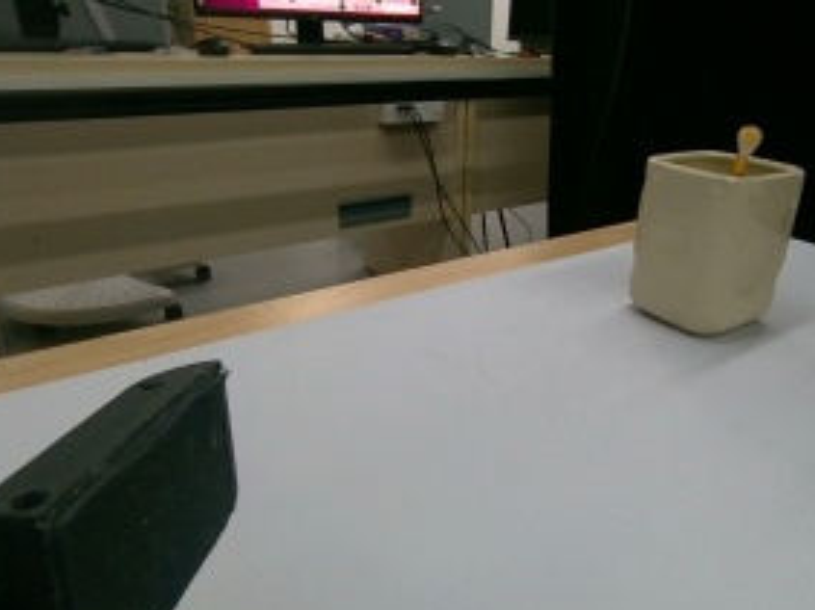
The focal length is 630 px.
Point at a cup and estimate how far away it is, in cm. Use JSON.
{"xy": [718, 218], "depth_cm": 38.2}
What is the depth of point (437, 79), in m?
1.284
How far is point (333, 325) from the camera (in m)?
0.430
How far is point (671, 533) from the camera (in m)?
0.256
